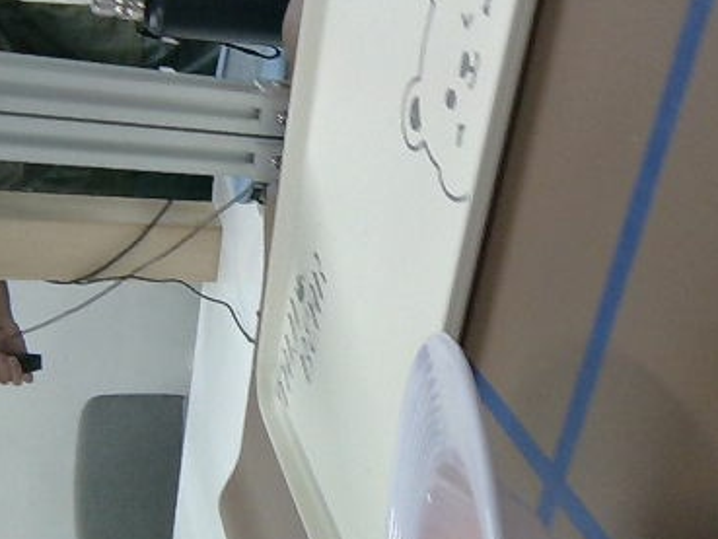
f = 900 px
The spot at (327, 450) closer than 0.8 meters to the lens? yes
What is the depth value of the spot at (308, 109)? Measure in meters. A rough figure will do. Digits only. 0.60
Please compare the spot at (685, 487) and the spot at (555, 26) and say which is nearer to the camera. spot at (685, 487)
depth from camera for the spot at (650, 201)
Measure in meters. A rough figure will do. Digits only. 0.28
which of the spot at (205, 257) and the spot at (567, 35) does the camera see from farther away spot at (205, 257)
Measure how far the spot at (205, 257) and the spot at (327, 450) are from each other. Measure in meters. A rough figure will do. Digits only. 0.86
